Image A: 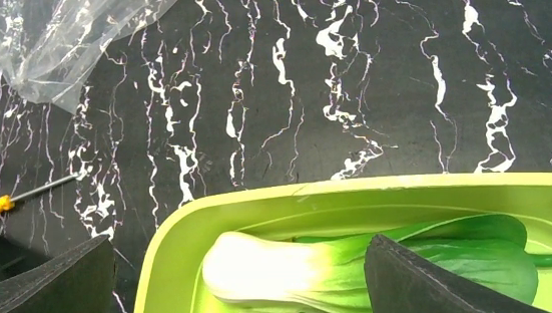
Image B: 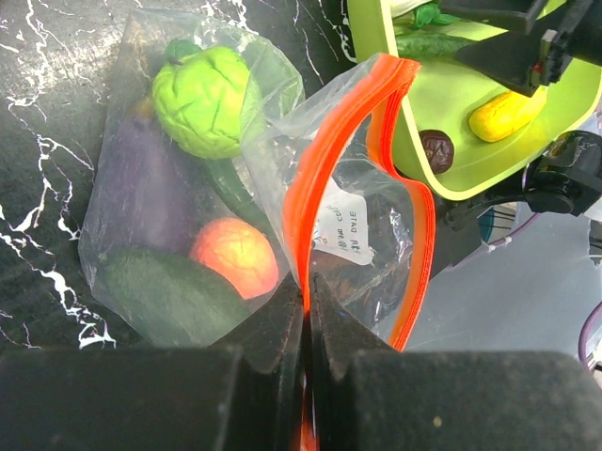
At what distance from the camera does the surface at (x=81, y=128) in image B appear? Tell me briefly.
About 30.5 centimeters.
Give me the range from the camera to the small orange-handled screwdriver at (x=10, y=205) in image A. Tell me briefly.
I'd estimate 47.5 centimeters.
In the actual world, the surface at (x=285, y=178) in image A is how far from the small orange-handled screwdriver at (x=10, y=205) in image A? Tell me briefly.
About 32.3 centimeters, straight-line.
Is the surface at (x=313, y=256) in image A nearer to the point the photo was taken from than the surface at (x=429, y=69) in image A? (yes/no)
yes
